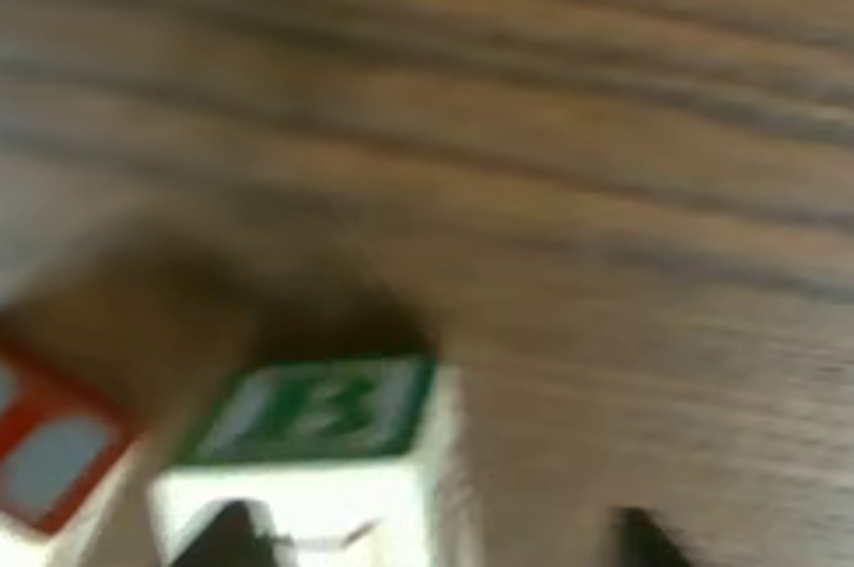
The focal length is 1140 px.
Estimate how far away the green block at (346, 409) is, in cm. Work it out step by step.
Actual span ≈ 2.6 cm
Edge pixels: (216, 415), (422, 406)
Span in pixels = √((422 - 216)² + (415 - 406)²) = 206 px
Distance from the camera = focal length · actual span / span in pixels = 1140 · 2.6 / 206 = 14.4 cm
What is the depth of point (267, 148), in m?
0.146
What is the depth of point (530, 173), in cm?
14.2
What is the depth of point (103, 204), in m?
0.151
